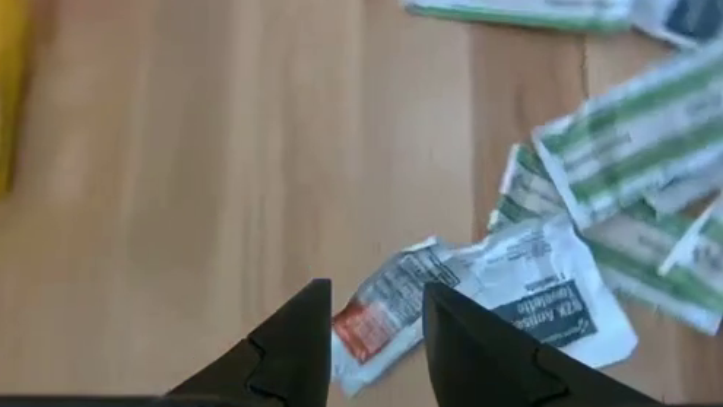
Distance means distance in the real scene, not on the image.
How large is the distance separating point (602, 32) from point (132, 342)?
0.223 m

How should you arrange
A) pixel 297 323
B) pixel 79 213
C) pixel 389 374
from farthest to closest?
pixel 79 213
pixel 389 374
pixel 297 323

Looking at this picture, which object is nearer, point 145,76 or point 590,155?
point 590,155

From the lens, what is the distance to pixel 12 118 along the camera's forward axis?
0.192 metres

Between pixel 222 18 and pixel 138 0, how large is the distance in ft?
0.138

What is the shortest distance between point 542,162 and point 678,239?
0.178ft

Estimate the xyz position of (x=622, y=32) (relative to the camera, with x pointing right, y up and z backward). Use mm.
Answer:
(104, 68, -196)

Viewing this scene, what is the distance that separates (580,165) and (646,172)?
23 mm

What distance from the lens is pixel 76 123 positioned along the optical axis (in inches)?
7.92

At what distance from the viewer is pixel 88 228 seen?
0.190m

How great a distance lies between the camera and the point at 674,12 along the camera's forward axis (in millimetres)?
195

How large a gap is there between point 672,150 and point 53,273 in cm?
24.6

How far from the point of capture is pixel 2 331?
0.593 feet

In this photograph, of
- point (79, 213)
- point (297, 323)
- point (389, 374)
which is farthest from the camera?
point (79, 213)

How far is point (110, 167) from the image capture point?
19.5 cm

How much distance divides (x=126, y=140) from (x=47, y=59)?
5.8 centimetres

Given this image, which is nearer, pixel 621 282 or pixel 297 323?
pixel 297 323

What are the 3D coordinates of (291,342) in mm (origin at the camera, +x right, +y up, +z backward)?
(-11, -22, -73)

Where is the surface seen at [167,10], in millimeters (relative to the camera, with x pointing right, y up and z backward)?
(-87, 86, -212)

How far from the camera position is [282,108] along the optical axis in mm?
197

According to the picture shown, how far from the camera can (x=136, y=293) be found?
0.182 meters

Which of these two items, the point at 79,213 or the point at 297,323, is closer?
the point at 297,323

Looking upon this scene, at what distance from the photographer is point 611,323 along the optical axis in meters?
0.167
